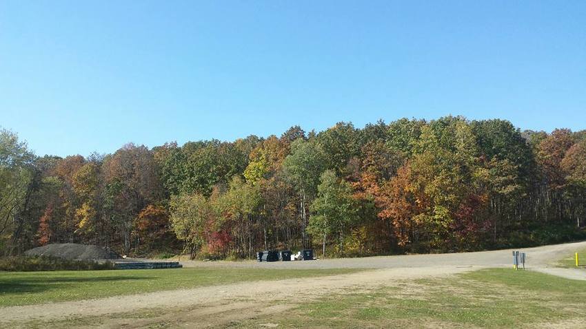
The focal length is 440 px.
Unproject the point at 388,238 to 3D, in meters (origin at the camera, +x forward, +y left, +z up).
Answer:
(69.88, -15.08, -11.71)

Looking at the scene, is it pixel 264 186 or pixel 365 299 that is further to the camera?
pixel 264 186

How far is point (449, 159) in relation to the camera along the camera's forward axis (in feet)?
238

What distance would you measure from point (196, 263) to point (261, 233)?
1807cm

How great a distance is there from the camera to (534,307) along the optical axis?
16047mm

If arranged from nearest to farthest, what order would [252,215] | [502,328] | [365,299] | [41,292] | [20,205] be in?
[502,328]
[365,299]
[41,292]
[20,205]
[252,215]

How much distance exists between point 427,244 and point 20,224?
64452mm

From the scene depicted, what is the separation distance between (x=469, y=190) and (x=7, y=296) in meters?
65.5

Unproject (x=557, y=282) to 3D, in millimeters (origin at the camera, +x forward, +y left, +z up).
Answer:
(25422, -15195, -6795)

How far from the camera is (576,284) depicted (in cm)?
2433

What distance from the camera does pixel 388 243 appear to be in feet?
228

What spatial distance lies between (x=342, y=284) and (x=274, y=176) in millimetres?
54625

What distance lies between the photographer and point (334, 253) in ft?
219

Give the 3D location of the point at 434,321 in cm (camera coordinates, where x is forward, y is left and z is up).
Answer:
(1323, -424, -469)

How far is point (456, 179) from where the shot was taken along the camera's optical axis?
6850 centimetres

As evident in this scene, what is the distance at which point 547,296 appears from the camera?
19125 mm

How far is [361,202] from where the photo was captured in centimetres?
6825

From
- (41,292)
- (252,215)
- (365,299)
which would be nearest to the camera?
(365,299)

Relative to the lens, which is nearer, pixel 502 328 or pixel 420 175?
pixel 502 328

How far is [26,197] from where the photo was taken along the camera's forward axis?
6650 centimetres

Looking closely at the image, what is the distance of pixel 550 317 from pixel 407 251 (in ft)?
182

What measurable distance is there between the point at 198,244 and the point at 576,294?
218ft

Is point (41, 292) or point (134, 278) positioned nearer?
point (41, 292)
